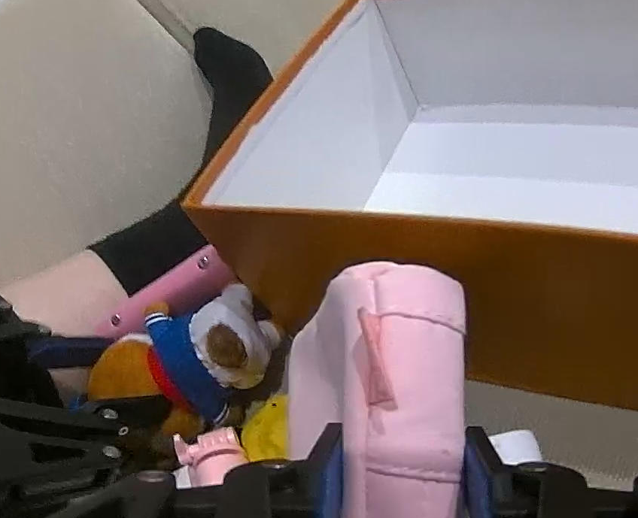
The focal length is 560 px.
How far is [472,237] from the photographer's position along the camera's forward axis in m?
0.173

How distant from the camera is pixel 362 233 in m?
0.200

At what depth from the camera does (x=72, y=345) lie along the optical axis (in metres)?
0.272

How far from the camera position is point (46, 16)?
1.371 ft

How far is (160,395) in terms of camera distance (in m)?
0.273

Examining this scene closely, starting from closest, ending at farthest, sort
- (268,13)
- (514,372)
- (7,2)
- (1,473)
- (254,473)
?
(254,473), (1,473), (514,372), (7,2), (268,13)

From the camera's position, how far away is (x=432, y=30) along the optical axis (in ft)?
1.151

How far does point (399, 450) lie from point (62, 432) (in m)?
0.165

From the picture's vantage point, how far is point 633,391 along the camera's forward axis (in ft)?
0.657

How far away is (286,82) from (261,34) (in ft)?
0.772

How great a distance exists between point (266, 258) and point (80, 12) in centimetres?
34.1

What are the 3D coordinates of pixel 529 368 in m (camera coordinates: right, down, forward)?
(0.089, 0.046, 0.225)

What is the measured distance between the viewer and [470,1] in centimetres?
31.9

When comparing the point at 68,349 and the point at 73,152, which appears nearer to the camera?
the point at 68,349

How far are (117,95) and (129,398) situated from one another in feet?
0.910

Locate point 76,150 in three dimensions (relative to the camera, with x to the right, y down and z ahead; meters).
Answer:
(-0.197, -0.088, 0.417)

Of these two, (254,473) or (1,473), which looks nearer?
(254,473)

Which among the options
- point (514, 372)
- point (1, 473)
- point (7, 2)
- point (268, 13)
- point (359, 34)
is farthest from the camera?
point (268, 13)

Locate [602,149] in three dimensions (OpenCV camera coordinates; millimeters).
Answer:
(173, -71, 313)

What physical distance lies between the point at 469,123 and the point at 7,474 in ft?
1.157

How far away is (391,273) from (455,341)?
0.021 metres

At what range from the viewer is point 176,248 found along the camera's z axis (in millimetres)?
388

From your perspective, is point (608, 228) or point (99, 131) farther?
point (99, 131)
